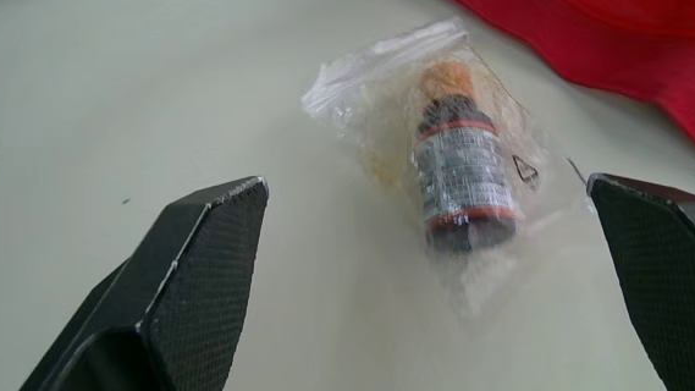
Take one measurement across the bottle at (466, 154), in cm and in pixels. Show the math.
Real size ≈ 2.9 cm
Opposite edges: (414, 163), (501, 149)
Size in pixels = √((501 - 414)² + (163 - 149)²) = 88 px
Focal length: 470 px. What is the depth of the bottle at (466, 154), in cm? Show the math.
Distance = focal length × real size / size in pixels = 470 × 2.9 / 88 = 15.5 cm
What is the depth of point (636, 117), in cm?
17.4
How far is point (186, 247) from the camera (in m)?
0.065
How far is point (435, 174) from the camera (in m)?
0.152
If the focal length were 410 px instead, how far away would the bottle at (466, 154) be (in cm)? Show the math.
Distance = focal length × real size / size in pixels = 410 × 2.9 / 88 = 13.5 cm
